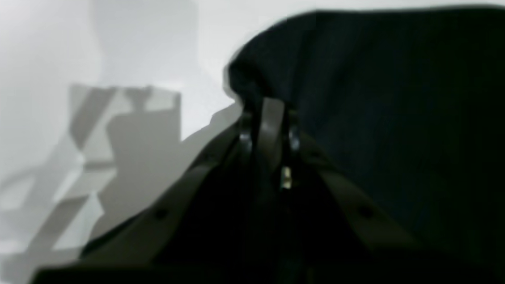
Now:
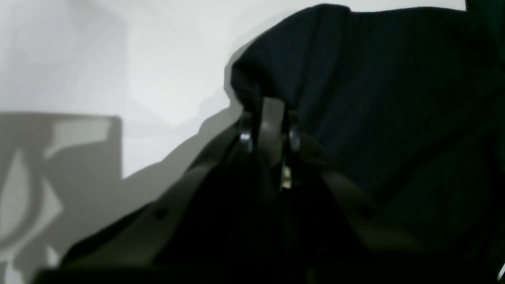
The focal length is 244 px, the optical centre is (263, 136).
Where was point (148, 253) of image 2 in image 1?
on the gripper
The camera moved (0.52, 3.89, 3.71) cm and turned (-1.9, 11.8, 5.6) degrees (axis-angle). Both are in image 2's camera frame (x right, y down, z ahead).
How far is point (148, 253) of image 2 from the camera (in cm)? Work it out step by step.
In image 1: it moves with the camera, so can't triangulate
Estimated depth: about 5.1 cm
